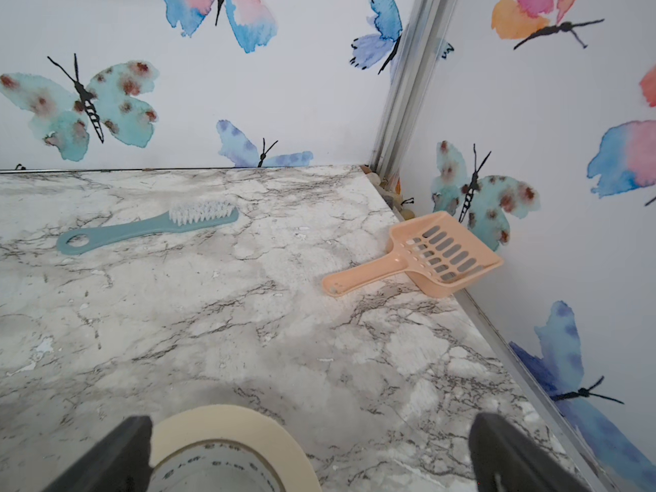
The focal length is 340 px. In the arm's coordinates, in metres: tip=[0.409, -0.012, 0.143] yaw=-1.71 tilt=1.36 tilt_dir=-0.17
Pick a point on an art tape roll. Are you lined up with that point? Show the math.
Art tape roll: pixel (218, 435)
Going straight down, the gripper lands: below the picture
Offset right in the picture ~ -0.031 m
Offset up in the picture ~ 0.038 m
Picture right, in the arm's axes = (cos(yaw), sin(yaw)) = (cos(-1.71), sin(-1.71)) = (-0.139, -0.990)
Picture up, in the arm's axes = (-sin(yaw), cos(yaw)) = (0.990, -0.139)
Move = offset right * picture right + offset up * picture up = -0.031 * (-0.139, -0.990) + 0.038 * (0.990, -0.139) = (0.042, 0.025) m
Target = tip + move = (0.409, -0.012) + (0.042, 0.025) = (0.451, 0.013) m
Distance to move = sqrt(0.042**2 + 0.025**2) = 0.049 m
Lined up (within 0.02 m)? 0.049 >= 0.02, so no
